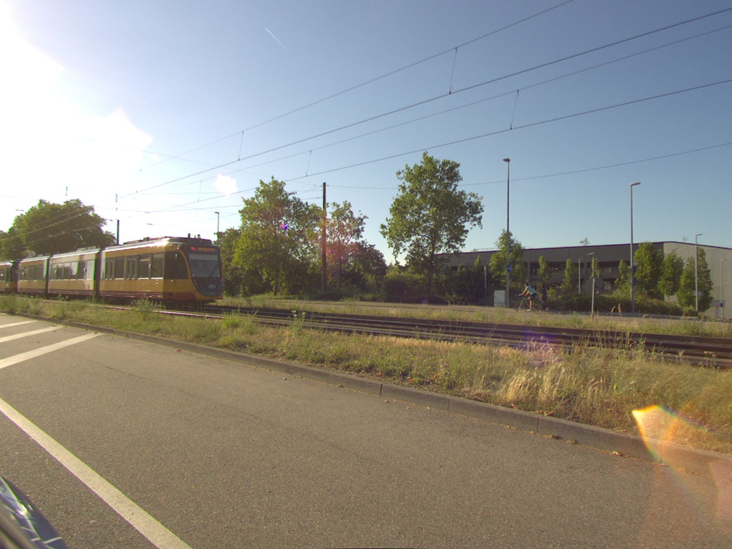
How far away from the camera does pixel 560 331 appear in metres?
12.8

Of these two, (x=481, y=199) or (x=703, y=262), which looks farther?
(x=703, y=262)

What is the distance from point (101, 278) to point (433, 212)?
22650 mm

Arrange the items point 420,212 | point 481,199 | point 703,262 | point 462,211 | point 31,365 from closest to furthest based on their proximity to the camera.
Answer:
point 31,365
point 462,211
point 481,199
point 420,212
point 703,262

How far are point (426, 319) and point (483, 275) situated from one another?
19691mm

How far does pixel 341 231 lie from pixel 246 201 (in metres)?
16.7

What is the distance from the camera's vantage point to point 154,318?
49.6 ft

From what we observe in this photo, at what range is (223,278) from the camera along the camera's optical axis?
23.2 m

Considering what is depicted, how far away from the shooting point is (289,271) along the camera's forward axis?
4954 cm

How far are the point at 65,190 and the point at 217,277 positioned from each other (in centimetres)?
1479

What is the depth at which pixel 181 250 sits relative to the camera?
22871mm

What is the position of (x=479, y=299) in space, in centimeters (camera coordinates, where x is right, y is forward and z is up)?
(837, 3341, -181)

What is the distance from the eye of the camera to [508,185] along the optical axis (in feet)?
105

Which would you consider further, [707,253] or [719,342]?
[707,253]

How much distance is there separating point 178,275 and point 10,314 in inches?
281

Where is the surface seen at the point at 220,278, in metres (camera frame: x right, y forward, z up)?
(-7.25, 22.93, -0.18)

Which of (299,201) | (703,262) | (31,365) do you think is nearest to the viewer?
(31,365)

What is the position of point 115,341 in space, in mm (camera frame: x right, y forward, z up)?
(-6199, 11502, -1603)

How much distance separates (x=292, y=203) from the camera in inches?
2039

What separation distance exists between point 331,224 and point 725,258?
69.9 meters

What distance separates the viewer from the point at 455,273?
135 feet

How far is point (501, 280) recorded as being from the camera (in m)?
34.6

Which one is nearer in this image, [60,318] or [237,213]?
[60,318]
